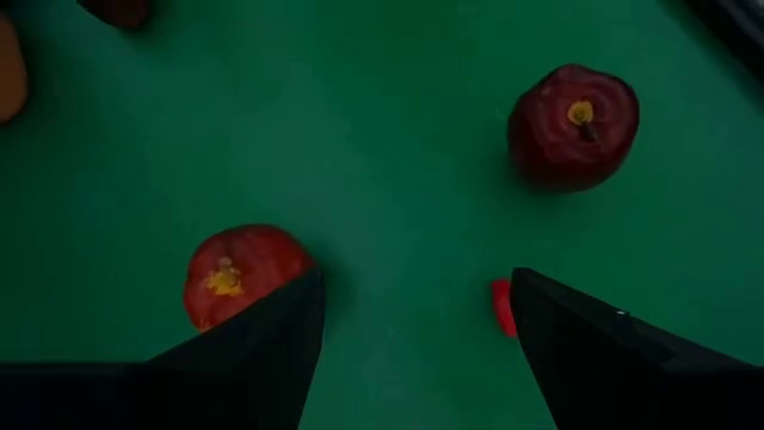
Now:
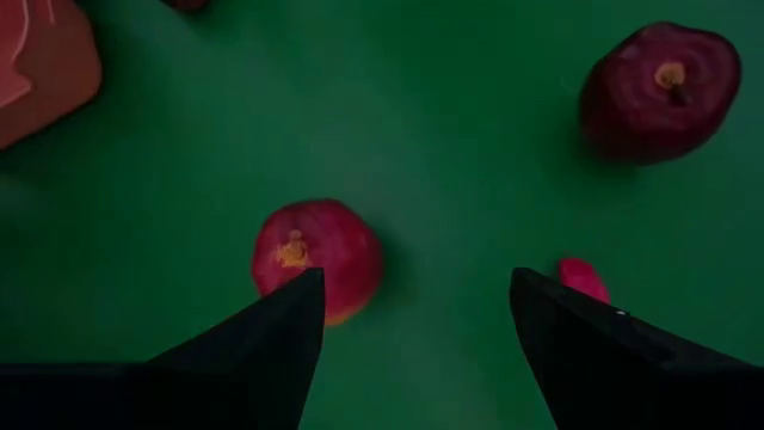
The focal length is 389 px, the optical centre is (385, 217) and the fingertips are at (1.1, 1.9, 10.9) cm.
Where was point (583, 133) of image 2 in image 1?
[510, 161]
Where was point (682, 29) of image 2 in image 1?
[590, 71]
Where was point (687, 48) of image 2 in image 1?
[594, 89]
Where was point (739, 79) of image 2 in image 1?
[637, 120]
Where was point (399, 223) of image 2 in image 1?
[339, 246]
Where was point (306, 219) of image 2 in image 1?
[240, 245]
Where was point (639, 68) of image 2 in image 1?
[554, 105]
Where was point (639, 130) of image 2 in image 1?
[555, 162]
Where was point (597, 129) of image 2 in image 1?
[521, 159]
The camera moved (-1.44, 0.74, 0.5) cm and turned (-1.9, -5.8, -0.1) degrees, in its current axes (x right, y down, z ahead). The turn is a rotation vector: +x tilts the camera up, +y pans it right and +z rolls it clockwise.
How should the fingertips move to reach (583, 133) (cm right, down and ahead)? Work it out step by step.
Same point in image 1: (510, 161)
Lens distortion: small
Corrected for the turn = (510, 161) rotated by (1.9, 5.8, 0.1) degrees = (556, 146)
Disparity in x = 556 − 583 = -27 px
Pixels from centre = 556 − 385 = 171 px
Depth = (focal length × move right − pixels from centre × move ahead) ÷ disparity = (389 × (-1.44) − 171 × 0.5) ÷ (-27) = (-560.16 − 85.5) ÷ (-27) = -645.66 ÷ (-27) = 23.9 cm
Right of the camera = (x − centre x) × depth ÷ focal length = (583 − 385) × 23.9 ÷ 389 = 12.2 cm
Down from the camera = (y − centre y) × depth ÷ focal length = (133 − 217) × 23.9 ÷ 389 = -5.2 cm
From the fingertips = (right, down, depth) − fingertips = (12.2, -5.2, 23.9) − (1.1, 1.9, 10.9) = (11.1, -7.1, 13.0) cm
Between the fingers? no
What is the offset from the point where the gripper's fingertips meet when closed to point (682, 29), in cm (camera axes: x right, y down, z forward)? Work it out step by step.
Same point in image 1: (590, 71)
Lens distortion: small
Corrected for the turn = (590, 71) rotated by (1.9, 5.8, 0.1) degrees = (647, 47)
Disparity in x = 647 − 682 = -35 px
Pixels from centre = 647 − 385 = 262 px
Depth = (focal length × move right − pixels from centre × move ahead) ÷ disparity = (389 × (-1.44) − 262 × 0.5) ÷ (-35) = (-560.16 − 131) ÷ (-35) = -691.16 ÷ (-35) = 19.7 cm
Right of the camera ≈ 15.2 cm
Down from the camera ≈ -9.7 cm
From the fingertips = (right, down, depth) − fingertips = (15.2, -9.7, 19.7) − (1.1, 1.9, 10.9) = (14.1, -11.6, 8.8) cm
Between the fingers? no
